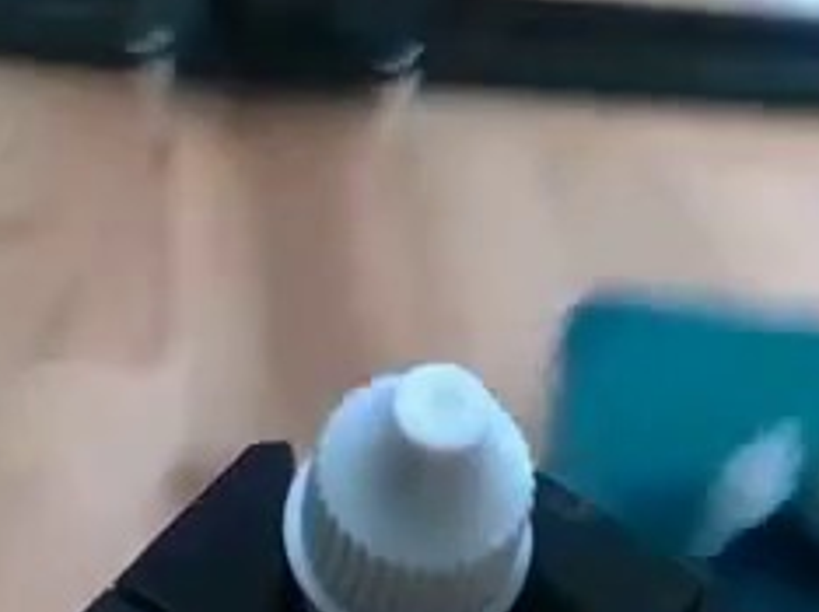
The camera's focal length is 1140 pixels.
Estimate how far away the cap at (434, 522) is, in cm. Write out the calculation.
True size ≈ 1.7 cm
Edges: (285, 522), (526, 522)
Apparent size = 526 − 285 = 241 px
Depth = focal length × true size ÷ apparent size = 1140 × 1.7 ÷ 241 = 8.0 cm
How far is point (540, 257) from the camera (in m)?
0.427
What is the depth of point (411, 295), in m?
0.403
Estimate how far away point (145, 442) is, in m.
0.339
